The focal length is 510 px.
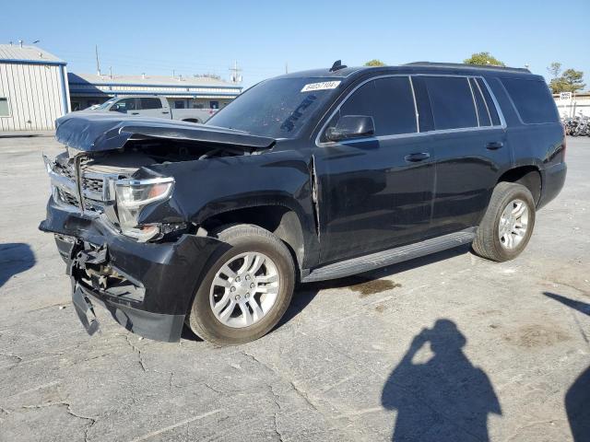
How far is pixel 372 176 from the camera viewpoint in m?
4.11

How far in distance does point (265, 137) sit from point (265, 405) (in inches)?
73.0

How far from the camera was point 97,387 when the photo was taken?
10.3ft

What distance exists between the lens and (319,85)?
4.36m

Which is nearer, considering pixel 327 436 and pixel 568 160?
pixel 327 436

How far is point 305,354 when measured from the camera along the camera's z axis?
11.5 feet

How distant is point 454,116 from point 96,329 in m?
3.64

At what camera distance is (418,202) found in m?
4.51

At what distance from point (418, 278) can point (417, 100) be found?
1.74m

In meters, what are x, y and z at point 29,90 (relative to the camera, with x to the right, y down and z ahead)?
(-18.04, -8.88, 34.56)

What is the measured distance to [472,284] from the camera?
492cm

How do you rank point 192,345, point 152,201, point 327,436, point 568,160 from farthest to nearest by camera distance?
1. point 568,160
2. point 192,345
3. point 152,201
4. point 327,436

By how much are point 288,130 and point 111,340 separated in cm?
208

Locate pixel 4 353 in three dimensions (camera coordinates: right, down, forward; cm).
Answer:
(-204, 93, 357)

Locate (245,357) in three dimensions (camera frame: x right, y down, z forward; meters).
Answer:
(-0.34, 0.94, 3.49)

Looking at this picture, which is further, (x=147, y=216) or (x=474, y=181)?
(x=474, y=181)

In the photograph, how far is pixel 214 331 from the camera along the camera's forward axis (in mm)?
3465

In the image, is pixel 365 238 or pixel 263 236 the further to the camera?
pixel 365 238

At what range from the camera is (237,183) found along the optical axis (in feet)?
11.1

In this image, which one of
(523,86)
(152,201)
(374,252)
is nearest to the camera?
(152,201)

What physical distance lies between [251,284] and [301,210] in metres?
0.66

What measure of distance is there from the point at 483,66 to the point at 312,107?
99.6 inches

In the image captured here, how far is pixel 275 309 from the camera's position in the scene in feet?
12.2
